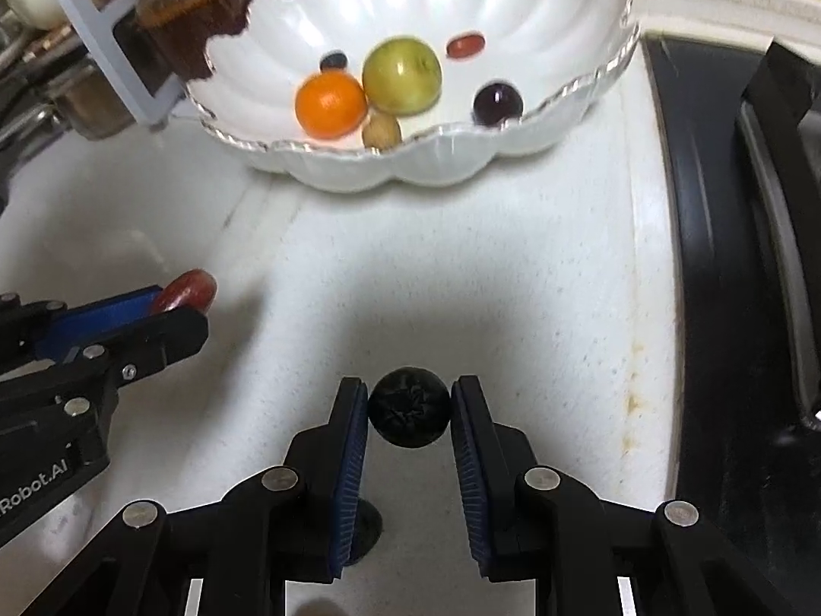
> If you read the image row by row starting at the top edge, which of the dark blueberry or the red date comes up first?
the red date
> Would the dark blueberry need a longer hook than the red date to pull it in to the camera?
no
